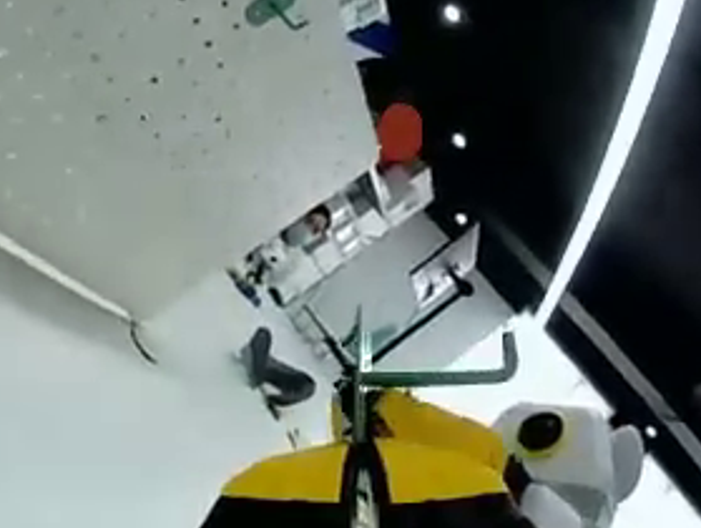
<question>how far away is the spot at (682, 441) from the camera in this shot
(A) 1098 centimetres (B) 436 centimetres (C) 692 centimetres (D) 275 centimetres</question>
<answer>(B)</answer>
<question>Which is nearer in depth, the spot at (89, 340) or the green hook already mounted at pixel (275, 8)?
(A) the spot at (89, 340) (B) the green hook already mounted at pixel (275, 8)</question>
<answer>(B)</answer>
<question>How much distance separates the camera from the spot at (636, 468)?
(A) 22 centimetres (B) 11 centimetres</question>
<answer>(A)</answer>
